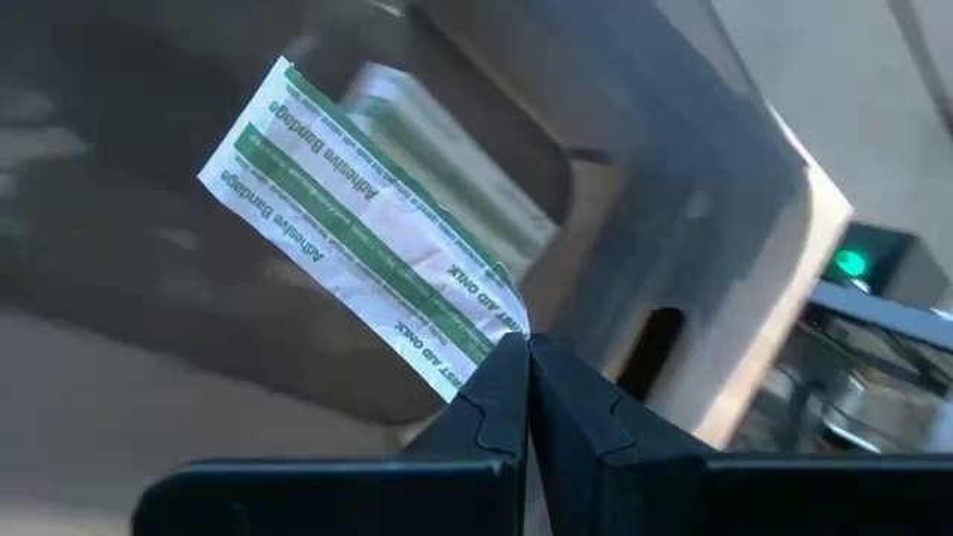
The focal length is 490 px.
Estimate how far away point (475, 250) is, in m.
0.119
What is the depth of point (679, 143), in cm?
20.1
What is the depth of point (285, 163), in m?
0.113
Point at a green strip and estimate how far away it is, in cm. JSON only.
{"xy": [256, 148], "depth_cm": 11.3}
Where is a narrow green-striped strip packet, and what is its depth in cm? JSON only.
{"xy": [300, 173], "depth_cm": 11.4}
